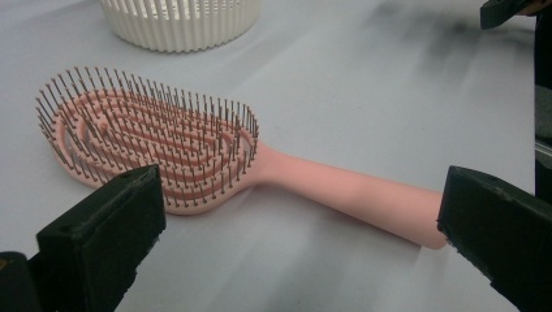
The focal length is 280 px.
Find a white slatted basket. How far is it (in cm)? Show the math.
Location: (165, 25)
Endpoints: (111, 26), (250, 26)
Size in pixels = 250 − 111 = 139 px
Actual size ≈ 11.8 cm
Depth = focal length × actual size ÷ size in pixels = 280 × 11.8 ÷ 139 = 23.8 cm
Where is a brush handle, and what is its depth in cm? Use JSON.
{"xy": [397, 206], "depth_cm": 14.4}
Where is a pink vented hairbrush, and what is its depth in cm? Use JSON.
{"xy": [123, 122], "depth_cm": 17.6}
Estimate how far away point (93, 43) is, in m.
0.239
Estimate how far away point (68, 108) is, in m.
0.167
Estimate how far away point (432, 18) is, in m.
0.337
